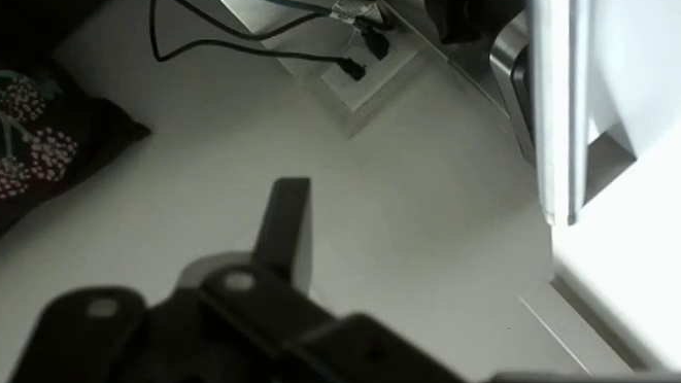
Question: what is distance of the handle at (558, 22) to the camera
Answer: 16.8 centimeters or so.

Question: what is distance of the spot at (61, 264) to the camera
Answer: 109.1 centimeters or so.

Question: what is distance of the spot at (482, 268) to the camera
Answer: 87.2 centimeters or so.

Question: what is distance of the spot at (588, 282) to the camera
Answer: 40.6 centimeters or so.

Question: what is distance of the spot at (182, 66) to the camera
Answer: 110.5 centimeters or so.

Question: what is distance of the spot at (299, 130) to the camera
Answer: 100.9 centimeters or so.

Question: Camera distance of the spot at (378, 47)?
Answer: 94.9 centimeters, roughly.

